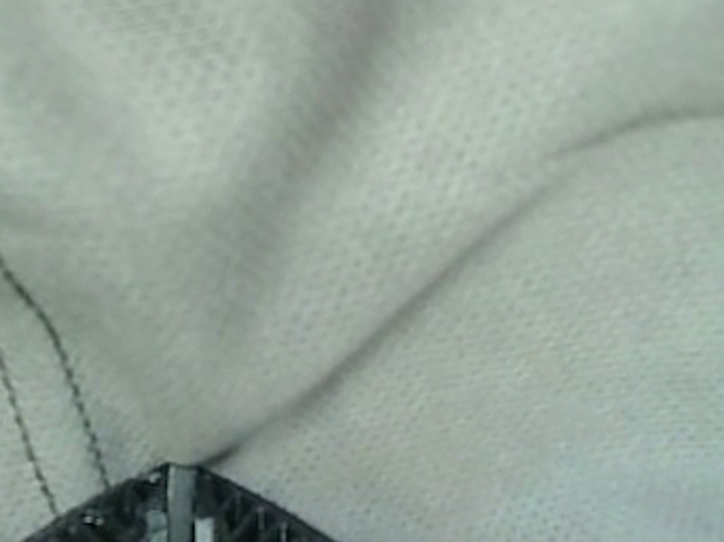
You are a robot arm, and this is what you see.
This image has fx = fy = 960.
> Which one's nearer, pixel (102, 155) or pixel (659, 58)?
Pixel (102, 155).
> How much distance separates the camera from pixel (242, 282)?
Approximately 0.142 metres.
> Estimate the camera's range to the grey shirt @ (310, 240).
Approximately 0.142 metres.
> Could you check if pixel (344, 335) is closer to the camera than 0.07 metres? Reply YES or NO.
NO.
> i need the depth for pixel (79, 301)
Approximately 0.138 metres.
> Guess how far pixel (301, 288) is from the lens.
Approximately 0.143 metres.
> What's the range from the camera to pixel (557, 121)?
Approximately 0.148 metres.
